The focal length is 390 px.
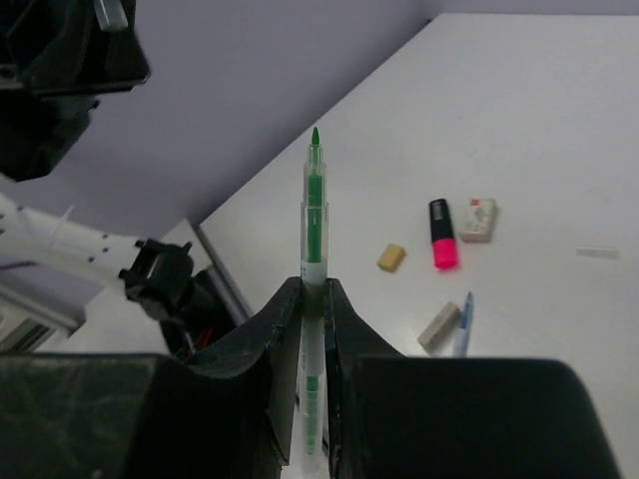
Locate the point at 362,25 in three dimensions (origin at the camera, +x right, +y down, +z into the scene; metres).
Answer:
(0.074, -0.454, 0.837)

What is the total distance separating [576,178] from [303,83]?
1.862 ft

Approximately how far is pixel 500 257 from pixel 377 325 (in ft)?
0.510

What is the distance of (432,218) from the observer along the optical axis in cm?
49.1

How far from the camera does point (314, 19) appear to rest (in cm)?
77.6

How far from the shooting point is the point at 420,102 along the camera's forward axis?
26.76 inches

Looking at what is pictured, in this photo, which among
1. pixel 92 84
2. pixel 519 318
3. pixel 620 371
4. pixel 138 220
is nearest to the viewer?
pixel 92 84

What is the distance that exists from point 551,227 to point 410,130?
0.974 feet

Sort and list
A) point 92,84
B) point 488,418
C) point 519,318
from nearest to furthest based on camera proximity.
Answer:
point 488,418
point 92,84
point 519,318

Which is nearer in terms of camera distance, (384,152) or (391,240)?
(391,240)

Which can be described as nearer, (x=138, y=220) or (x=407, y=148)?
(x=407, y=148)

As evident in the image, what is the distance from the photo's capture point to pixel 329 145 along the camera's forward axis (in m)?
0.736

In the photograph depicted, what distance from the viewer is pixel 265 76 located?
0.775 m

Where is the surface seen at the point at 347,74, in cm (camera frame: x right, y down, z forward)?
(4.3, -36.0, 86.6)

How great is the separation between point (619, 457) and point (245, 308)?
447 mm

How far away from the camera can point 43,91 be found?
0.193m

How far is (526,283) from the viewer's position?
1.300 feet

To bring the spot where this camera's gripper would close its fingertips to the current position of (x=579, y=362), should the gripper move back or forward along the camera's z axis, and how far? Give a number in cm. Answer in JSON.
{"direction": "forward", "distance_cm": 18.4}

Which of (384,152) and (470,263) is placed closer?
(470,263)

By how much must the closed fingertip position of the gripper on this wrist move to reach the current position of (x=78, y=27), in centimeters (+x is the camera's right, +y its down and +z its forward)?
(-9.5, -10.3, 0.7)

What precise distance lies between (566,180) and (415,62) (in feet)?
1.440

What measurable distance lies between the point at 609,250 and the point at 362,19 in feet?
2.260

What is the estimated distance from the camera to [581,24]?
1.985ft

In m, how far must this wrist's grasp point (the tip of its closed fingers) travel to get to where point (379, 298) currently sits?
0.334

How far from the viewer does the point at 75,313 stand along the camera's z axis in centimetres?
77.1

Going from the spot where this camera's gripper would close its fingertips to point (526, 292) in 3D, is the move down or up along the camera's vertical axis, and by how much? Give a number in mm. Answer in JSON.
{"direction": "down", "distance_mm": 38}

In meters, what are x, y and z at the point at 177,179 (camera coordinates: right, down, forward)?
(-0.299, -0.114, 0.772)
